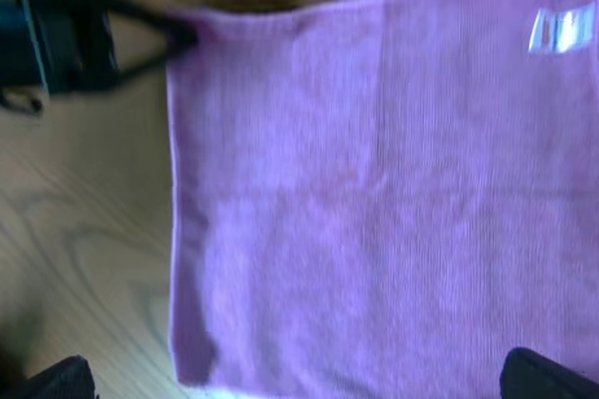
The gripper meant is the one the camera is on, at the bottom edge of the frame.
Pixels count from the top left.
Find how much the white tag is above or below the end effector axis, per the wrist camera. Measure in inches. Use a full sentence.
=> The gripper's vertical error to the white tag, expressed in its own frame, is 3.1in up.
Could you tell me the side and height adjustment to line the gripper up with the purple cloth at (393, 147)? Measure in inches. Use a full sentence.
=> The end effector points straight at the purple cloth after shifting 2.9in right and 0.1in up.
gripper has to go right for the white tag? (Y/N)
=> Y
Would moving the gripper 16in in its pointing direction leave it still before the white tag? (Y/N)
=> N
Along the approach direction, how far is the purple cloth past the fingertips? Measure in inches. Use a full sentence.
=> The approach depth from the fingertips to the purple cloth is about 8.8in.
